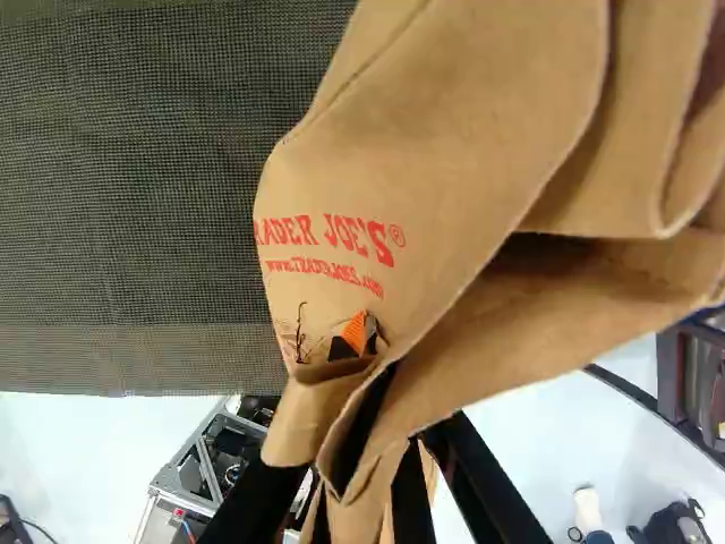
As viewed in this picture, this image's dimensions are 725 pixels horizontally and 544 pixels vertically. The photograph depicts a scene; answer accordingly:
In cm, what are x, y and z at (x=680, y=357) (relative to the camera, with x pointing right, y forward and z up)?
(78.3, 66.8, -19.1)

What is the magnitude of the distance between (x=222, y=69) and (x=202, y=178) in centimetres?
12.8

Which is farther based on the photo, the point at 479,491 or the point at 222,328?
the point at 222,328

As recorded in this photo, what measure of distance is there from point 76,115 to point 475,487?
543 mm

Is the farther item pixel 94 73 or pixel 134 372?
pixel 134 372

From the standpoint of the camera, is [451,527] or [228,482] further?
[451,527]

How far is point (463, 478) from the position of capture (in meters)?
0.098

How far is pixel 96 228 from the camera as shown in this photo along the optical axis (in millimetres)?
356

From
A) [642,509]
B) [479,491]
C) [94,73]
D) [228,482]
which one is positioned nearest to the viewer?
[479,491]

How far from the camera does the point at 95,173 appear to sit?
33.9 centimetres

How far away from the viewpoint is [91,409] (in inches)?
45.94

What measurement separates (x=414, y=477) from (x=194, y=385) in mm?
443

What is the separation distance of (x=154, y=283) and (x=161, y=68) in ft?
0.883

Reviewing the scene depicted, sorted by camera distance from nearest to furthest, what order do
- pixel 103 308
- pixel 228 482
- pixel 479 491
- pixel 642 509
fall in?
1. pixel 479 491
2. pixel 103 308
3. pixel 228 482
4. pixel 642 509

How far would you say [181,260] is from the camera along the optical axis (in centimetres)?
36.8

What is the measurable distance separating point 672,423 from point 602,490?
2.834ft

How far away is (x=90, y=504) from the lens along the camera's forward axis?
1295 mm

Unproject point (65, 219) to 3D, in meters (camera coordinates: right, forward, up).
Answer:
(-0.417, 0.352, 0.086)

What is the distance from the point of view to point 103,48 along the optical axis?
304 mm

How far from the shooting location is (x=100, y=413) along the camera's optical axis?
117.2 cm

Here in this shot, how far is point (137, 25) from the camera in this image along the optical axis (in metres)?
0.301

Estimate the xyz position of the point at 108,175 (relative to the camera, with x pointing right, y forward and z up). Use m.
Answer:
(-0.341, 0.339, 0.139)

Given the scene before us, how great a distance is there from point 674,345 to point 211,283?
3.438 ft
